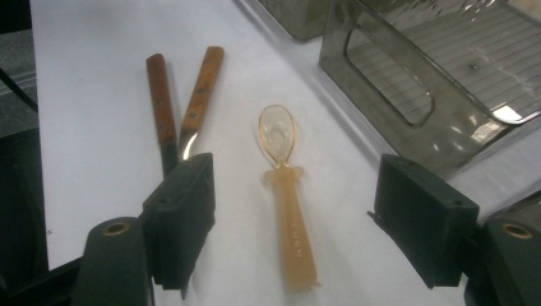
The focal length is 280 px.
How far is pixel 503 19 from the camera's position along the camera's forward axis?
302 mm

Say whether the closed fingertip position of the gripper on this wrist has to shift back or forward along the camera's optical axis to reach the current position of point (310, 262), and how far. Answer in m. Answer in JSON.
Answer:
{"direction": "forward", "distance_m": 0.044}

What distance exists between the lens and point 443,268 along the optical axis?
7.1 cm

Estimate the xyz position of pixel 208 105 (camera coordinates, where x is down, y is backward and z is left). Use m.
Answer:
(-0.040, -0.234, 0.052)

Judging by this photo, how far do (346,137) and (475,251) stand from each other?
0.525ft

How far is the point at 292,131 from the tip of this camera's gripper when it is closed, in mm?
111

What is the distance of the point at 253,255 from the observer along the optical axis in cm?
17.2

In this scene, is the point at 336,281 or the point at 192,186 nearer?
the point at 192,186

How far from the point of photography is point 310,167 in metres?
0.20

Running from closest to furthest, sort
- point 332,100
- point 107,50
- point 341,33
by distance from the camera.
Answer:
point 341,33 → point 332,100 → point 107,50

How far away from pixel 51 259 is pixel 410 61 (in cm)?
24.7

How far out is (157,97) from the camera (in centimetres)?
22.3

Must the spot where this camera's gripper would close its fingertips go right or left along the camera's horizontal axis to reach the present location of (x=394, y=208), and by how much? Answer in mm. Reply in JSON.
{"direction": "right", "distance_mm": 32}

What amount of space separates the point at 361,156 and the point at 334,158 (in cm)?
2.1

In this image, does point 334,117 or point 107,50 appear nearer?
point 334,117

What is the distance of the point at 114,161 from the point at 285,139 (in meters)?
0.13

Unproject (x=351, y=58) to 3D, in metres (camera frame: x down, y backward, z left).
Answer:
(-0.091, -0.265, -0.078)

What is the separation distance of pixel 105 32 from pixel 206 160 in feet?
0.88

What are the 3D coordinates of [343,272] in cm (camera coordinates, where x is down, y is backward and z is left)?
(7.2, -16.8, -4.5)

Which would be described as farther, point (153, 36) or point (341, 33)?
point (153, 36)

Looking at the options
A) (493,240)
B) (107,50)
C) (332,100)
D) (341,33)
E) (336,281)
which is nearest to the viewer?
(493,240)

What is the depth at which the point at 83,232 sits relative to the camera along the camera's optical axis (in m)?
0.18

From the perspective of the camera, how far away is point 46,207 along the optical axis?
0.18 m

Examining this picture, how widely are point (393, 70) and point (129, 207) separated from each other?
248 millimetres

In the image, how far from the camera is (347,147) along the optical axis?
0.705 feet

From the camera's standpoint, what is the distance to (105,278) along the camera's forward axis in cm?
5.1

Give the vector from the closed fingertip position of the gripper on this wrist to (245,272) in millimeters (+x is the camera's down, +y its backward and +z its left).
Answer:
(65, -54, 24)
